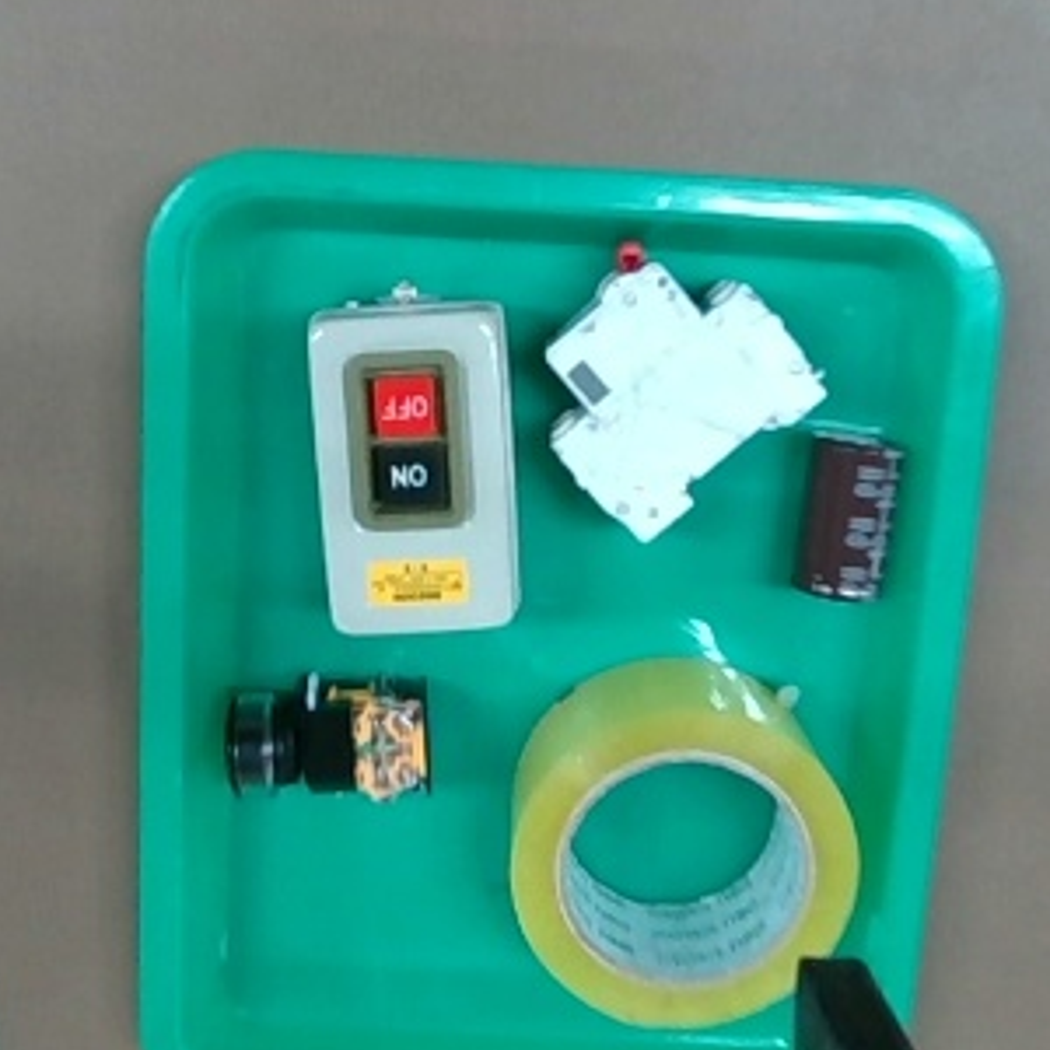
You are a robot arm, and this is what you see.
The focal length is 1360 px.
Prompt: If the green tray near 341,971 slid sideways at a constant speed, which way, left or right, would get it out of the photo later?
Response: right

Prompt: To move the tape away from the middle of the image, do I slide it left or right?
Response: right

